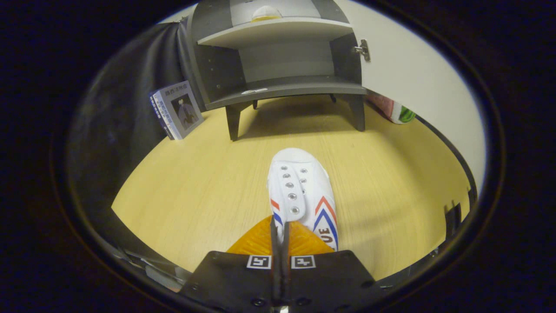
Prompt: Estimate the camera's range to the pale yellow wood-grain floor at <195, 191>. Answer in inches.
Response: Approximately 9.2in

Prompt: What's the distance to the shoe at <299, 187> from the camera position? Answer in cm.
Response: Approximately 16.5cm

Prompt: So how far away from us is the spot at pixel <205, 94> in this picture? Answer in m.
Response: Approximately 0.235m

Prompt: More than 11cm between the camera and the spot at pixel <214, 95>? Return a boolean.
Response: True

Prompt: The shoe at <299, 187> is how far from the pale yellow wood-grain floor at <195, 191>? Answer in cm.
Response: Approximately 20.1cm

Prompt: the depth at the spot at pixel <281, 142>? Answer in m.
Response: Approximately 0.310m

